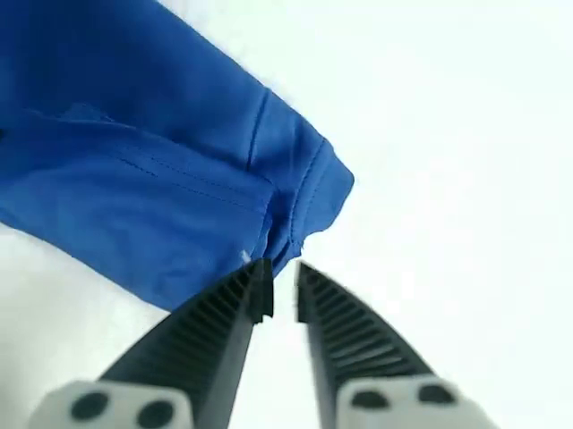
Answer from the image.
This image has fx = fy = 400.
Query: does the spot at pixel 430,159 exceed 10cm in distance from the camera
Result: Yes.
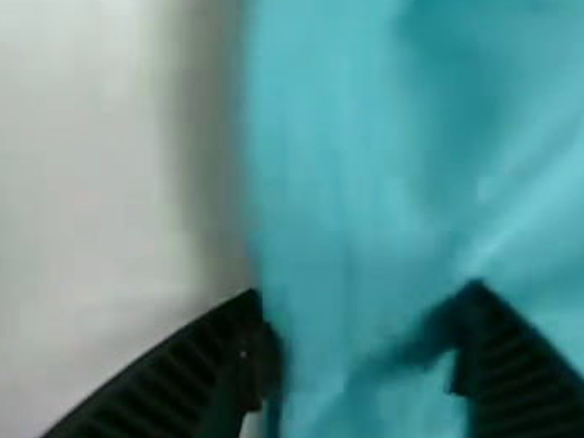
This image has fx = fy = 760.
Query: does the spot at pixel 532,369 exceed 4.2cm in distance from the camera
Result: Yes.
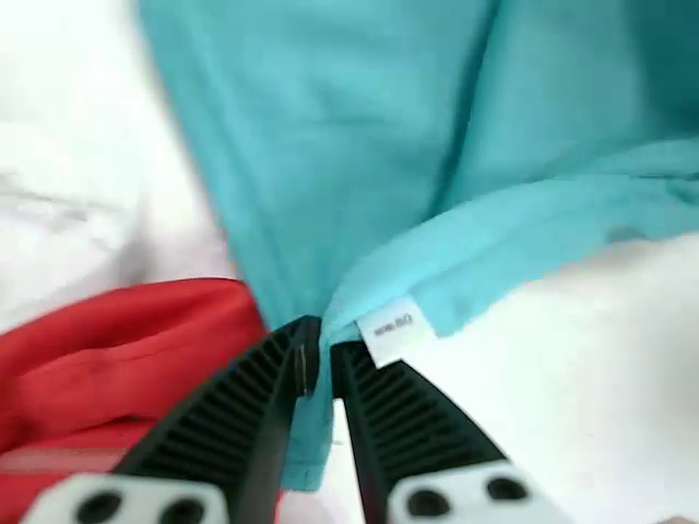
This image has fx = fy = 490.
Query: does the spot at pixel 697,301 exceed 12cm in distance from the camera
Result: Yes.
